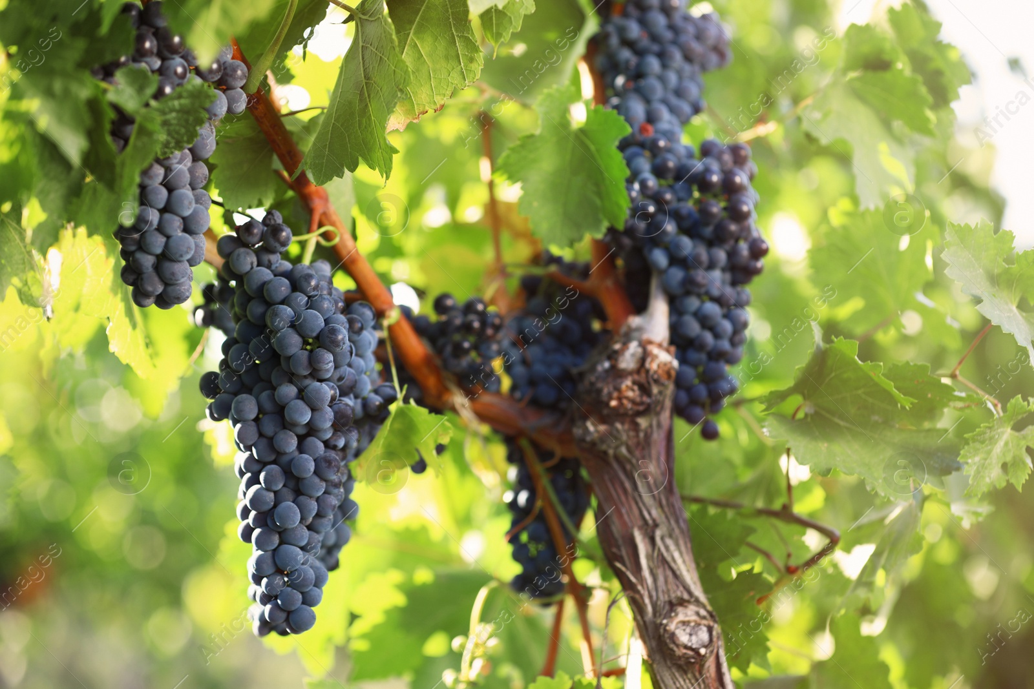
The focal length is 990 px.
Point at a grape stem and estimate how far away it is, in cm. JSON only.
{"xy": [561, 554], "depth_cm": 60.9}
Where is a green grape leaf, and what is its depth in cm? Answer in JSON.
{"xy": [859, 423], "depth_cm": 53.5}
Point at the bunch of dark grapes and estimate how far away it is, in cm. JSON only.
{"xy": [287, 418], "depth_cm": 45.3}
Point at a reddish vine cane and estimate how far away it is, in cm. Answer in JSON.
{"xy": [384, 301], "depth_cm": 53.8}
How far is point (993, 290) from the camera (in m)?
0.521
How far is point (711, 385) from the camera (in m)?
0.584
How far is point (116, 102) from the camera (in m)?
0.392
